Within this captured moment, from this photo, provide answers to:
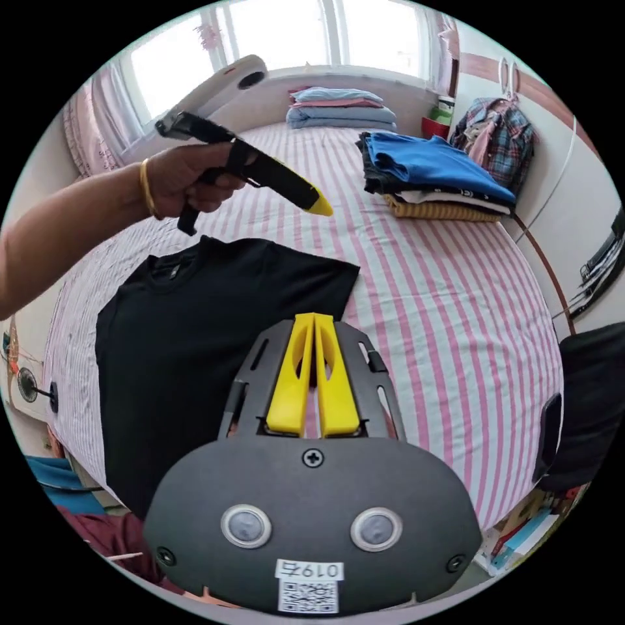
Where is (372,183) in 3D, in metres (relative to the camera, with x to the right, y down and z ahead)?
(0.149, -0.350, 0.389)

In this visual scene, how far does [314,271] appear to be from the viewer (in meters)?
0.357

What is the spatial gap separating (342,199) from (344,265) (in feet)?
0.839

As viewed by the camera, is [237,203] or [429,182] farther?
[237,203]

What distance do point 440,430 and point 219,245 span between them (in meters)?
0.601

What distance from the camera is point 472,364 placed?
0.255 m

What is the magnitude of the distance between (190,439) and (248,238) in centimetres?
45.1

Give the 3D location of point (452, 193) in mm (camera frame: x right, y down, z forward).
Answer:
(336, -303, 306)

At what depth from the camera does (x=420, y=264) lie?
0.352m

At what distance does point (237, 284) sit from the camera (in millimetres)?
364

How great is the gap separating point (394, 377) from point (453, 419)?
140mm

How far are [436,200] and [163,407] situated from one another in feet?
2.627

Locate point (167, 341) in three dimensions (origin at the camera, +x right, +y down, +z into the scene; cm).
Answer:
(-33.4, 5.5, 33.3)

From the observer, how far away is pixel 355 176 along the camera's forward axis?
1.695 feet

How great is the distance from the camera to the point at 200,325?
0.340 m

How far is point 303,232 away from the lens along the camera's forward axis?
419 mm

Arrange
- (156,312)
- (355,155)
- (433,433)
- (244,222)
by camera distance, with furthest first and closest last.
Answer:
1. (355,155)
2. (244,222)
3. (156,312)
4. (433,433)

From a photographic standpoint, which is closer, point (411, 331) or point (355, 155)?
point (411, 331)

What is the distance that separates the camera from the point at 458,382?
9.84 inches

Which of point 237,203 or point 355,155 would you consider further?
point 355,155

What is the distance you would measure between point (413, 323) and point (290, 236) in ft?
1.106

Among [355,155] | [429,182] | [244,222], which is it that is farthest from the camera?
[355,155]

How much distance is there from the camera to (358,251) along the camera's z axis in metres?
0.382
